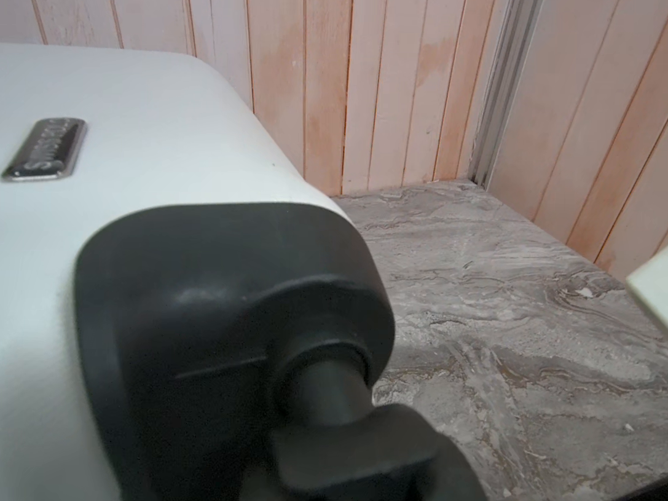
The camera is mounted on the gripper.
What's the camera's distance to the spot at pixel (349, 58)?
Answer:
61 centimetres.
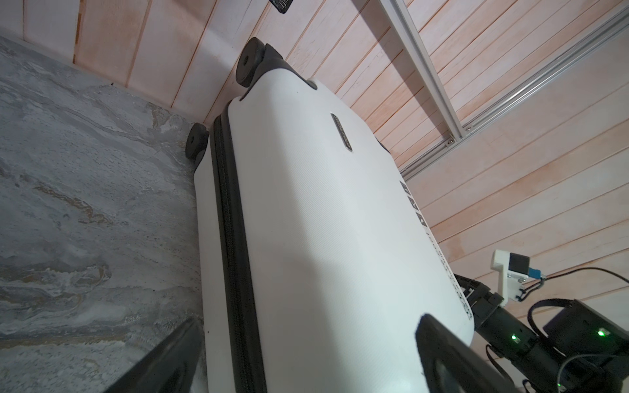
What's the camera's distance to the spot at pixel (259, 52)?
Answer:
27 centimetres.
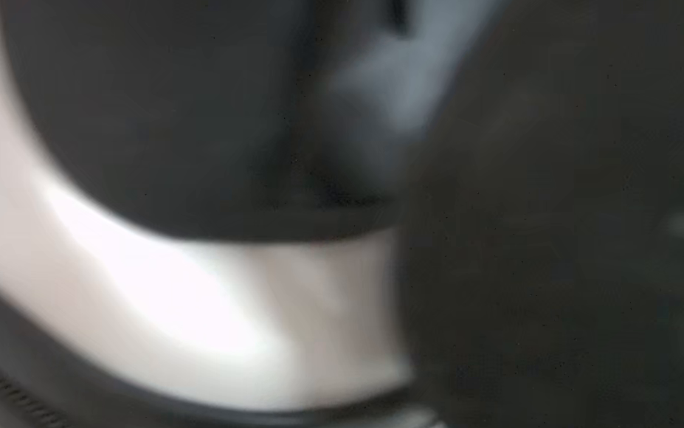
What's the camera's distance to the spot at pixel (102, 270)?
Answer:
6 centimetres.
